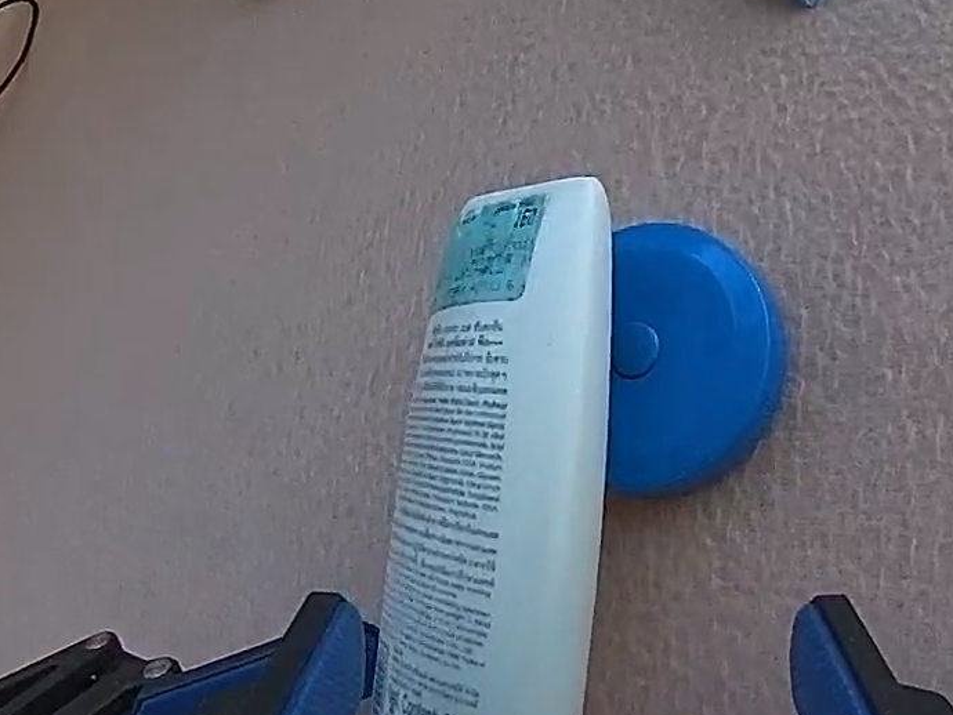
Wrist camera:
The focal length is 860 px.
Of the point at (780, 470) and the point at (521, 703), the point at (780, 470) is lower.
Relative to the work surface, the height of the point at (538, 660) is 3 centimetres.
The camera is 14 centimetres above the work surface.
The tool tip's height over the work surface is 3 centimetres.
